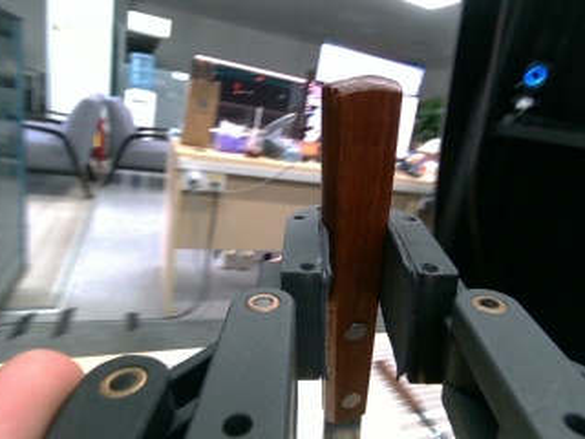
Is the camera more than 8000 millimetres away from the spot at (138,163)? nope
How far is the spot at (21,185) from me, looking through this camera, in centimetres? 189.9 centimetres
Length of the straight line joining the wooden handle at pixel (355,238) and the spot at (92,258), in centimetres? 243.9 centimetres
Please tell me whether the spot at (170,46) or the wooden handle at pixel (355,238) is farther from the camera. the spot at (170,46)
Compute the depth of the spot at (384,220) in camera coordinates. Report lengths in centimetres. 9.1 centimetres
